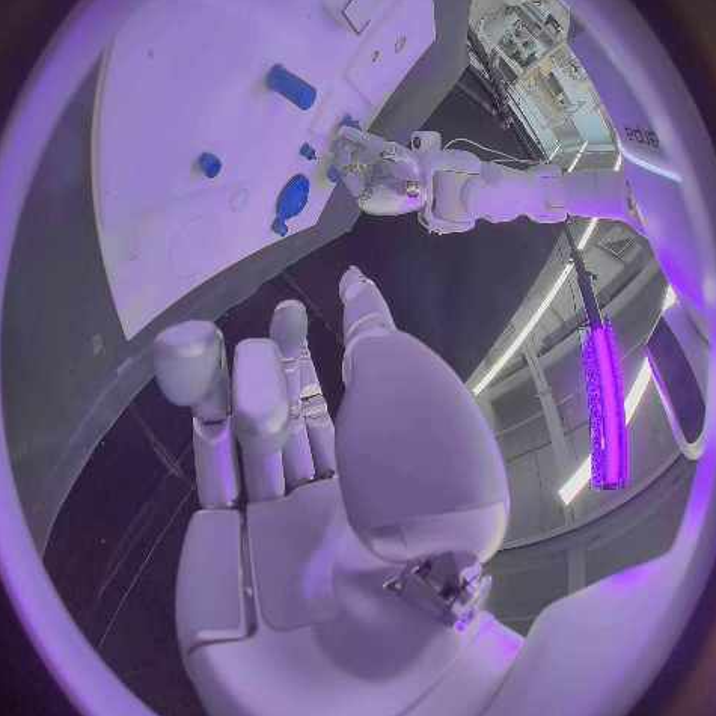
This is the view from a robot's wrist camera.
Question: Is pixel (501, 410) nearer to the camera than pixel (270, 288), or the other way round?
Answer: pixel (270, 288)

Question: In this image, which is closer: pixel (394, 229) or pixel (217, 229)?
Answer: pixel (217, 229)

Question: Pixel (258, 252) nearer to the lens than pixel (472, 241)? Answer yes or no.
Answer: yes

